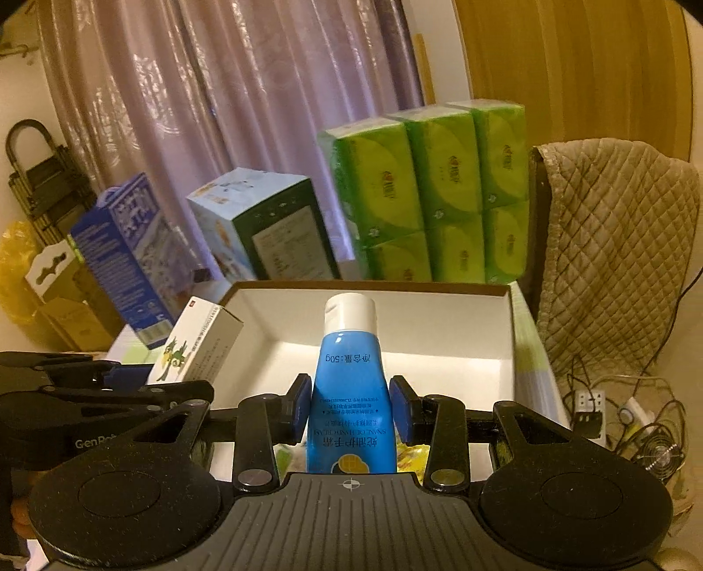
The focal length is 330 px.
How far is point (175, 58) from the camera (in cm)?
93.6
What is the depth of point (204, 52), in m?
0.931
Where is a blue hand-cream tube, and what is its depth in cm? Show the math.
Position in the image: (349, 387)
Opposite edges: (313, 383), (386, 383)
Size in pixels = 386 − 313 = 73 px
Physical size ≈ 3.0 cm
Depth = focal length × physical size ÷ size in pixels = 330 × 3.0 ÷ 73 = 13.6 cm
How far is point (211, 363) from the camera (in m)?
0.197
